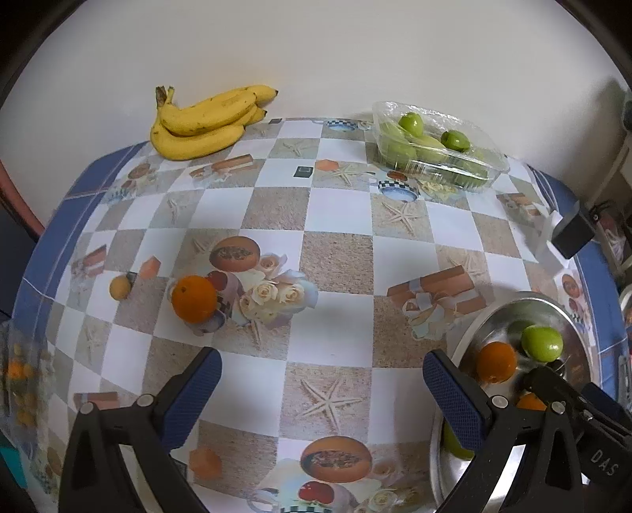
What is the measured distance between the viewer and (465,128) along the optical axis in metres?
0.284

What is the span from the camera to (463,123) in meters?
0.282

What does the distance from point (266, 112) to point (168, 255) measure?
301mm

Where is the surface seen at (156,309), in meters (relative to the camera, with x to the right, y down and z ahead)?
(-0.160, 0.031, 0.197)

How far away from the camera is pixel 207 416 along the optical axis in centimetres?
15.6

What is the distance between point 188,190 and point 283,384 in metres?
0.263

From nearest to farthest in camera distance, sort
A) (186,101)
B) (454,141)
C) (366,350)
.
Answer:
(366,350) → (454,141) → (186,101)

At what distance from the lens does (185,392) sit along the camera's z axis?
0.237 feet

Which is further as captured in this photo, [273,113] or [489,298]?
[273,113]

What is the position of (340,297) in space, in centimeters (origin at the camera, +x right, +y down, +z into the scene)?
(1.7, 1.6, 20.4)

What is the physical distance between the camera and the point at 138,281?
0.211 m

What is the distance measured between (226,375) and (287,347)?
2.18 inches

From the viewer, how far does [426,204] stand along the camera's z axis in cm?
25.3

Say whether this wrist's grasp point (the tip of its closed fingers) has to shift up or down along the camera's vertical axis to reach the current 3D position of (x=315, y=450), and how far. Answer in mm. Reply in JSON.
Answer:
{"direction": "down", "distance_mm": 93}

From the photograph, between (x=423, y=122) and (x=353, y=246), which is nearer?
(x=353, y=246)

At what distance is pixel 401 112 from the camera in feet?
0.955

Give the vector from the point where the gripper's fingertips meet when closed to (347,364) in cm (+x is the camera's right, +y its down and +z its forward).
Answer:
(2.1, 3.2, 4.8)

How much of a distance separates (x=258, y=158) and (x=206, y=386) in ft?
0.977

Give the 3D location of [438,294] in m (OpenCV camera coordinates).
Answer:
(0.107, 0.015, 0.203)

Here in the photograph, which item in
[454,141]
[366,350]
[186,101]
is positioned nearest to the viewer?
[366,350]

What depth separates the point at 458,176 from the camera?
0.257 metres

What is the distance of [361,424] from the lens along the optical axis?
0.156 m

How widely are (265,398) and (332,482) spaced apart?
0.085m

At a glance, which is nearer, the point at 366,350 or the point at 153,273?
the point at 366,350

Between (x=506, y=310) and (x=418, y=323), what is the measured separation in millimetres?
87

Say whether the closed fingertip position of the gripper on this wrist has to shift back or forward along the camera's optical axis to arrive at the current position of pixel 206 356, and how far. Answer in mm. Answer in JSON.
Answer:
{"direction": "back", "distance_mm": 38}

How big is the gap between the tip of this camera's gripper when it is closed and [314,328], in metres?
0.062
